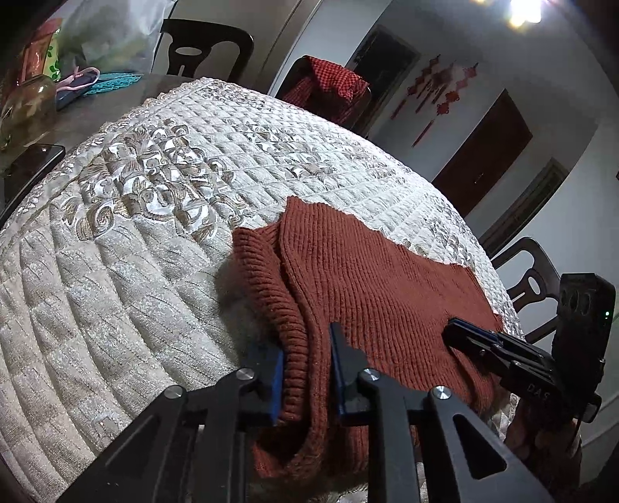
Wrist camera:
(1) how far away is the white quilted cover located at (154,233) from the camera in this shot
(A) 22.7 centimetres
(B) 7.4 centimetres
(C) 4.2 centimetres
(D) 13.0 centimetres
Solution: (D) 13.0 centimetres
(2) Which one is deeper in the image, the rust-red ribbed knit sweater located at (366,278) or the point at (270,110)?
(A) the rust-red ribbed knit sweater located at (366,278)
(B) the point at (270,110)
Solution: (B) the point at (270,110)
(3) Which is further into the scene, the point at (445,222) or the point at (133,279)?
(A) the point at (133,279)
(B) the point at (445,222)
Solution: (B) the point at (445,222)
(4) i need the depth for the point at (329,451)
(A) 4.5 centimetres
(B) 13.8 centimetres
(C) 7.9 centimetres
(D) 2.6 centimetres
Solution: (C) 7.9 centimetres
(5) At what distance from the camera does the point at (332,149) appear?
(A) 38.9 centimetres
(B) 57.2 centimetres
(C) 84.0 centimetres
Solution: (A) 38.9 centimetres
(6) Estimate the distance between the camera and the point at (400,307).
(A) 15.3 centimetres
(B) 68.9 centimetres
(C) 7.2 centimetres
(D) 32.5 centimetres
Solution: (A) 15.3 centimetres
